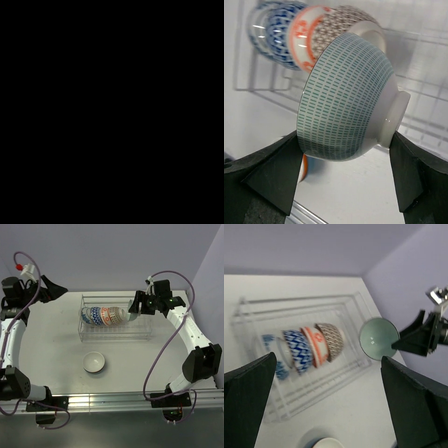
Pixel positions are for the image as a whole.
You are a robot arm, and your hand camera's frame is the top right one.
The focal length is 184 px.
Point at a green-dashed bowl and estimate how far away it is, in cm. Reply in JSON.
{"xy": [339, 98], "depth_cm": 11.3}
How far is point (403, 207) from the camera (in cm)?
10.6
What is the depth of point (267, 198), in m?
0.09
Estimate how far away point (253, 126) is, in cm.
56.3
